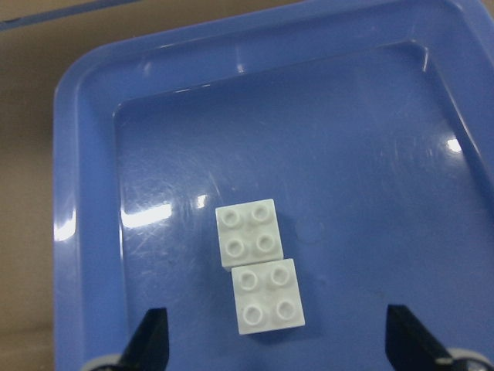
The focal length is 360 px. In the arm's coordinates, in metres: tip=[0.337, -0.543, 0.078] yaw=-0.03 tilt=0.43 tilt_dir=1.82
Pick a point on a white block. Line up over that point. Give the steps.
White block: at (268, 304)
Going straight down, the gripper lands at: (281, 310)
Error right in the image: about -0.007 m
Error up in the image: about 0.003 m
Image right, in the arm's axes = (cos(yaw), sin(yaw)) = (cos(-0.03), sin(-0.03)) = (1.000, -0.030)
Image up, in the arm's axes = (-sin(yaw), cos(yaw)) = (0.030, 1.000)
Move = error right * image right + error up * image up = -0.007 * (1.000, -0.030) + 0.003 * (0.030, 1.000) = (-0.007, 0.003) m
Goal = tip + move = (0.337, -0.543) + (-0.007, 0.003) = (0.330, -0.540) m
Length of the move = sqrt((-0.007)^2 + 0.003^2) = 0.008 m
Lined up before the move (within 0.02 m)? 0.008 < 0.02, so yes
